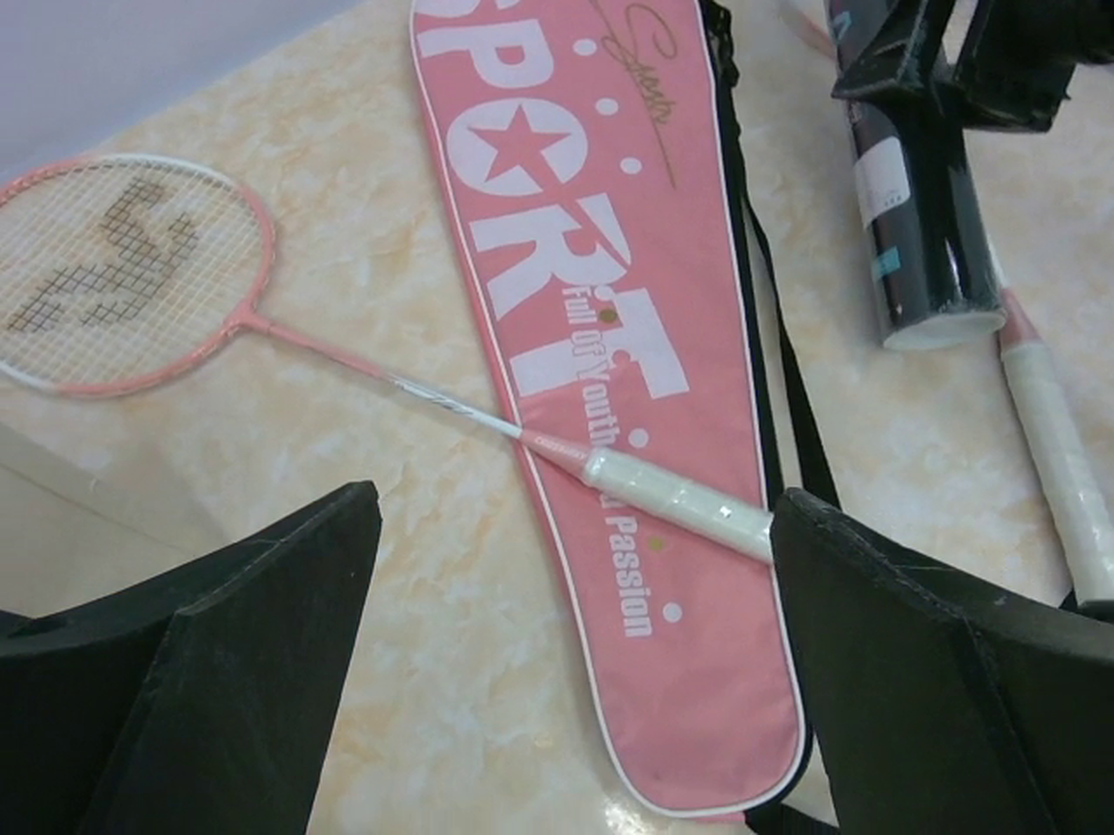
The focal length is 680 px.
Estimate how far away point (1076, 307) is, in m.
0.452
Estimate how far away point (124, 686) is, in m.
0.067
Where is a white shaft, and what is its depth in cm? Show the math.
Location: (671, 496)
Edges: (675, 522), (692, 482)
Span in pixels = √((692 − 675)² + (522 − 482)²) = 43 px
Actual span ≈ 2.4 cm
Depth = focal length × actual span / span in pixels = 680 × 2.4 / 43 = 38.0 cm
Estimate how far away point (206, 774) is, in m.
0.082
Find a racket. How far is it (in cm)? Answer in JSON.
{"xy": [136, 256], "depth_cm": 48.1}
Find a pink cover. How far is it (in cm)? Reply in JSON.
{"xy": [570, 108], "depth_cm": 51.8}
